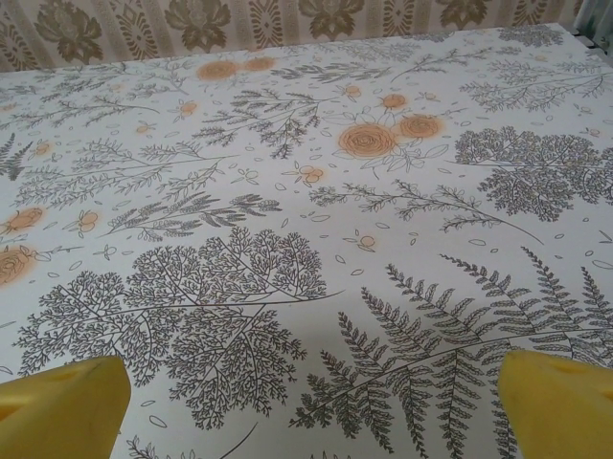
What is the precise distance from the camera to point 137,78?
359mm

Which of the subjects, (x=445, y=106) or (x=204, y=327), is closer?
(x=204, y=327)

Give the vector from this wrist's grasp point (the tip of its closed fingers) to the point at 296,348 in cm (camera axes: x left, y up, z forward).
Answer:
(0.7, -1.9, 7.6)

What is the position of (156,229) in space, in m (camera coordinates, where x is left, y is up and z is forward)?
(0.092, 0.000, 0.225)

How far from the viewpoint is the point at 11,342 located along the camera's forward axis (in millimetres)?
182

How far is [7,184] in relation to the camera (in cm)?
26.6

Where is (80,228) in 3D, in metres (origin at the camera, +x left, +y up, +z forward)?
(0.143, 0.001, 0.232)

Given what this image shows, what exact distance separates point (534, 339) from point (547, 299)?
0.078ft

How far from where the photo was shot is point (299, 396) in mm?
156

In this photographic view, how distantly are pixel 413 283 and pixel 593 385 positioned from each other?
11.7 cm

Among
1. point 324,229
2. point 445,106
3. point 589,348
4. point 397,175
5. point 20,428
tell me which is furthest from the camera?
point 445,106

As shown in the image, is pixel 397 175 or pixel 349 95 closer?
pixel 397 175

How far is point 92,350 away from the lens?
17.7cm

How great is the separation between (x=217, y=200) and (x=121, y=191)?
7.0cm

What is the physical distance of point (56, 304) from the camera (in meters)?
0.195

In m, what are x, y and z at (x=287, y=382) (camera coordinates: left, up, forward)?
(0.009, -0.066, 0.160)

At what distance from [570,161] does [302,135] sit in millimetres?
179

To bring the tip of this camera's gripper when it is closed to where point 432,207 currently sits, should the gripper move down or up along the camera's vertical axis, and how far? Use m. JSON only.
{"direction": "up", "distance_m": 0.049}

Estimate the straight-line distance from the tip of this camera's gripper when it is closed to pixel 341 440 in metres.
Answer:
0.069

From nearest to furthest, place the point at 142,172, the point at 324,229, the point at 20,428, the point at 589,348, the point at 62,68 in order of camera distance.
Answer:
the point at 20,428, the point at 589,348, the point at 324,229, the point at 142,172, the point at 62,68

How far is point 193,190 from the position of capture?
0.246m

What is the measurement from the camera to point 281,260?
20.3 centimetres

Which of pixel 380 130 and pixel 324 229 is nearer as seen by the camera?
pixel 324 229

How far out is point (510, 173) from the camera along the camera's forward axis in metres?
0.233

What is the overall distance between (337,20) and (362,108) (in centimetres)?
16.8

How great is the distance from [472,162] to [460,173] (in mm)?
15

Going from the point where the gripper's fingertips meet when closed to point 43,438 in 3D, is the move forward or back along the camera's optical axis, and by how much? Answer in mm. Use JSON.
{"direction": "back", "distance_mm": 27}
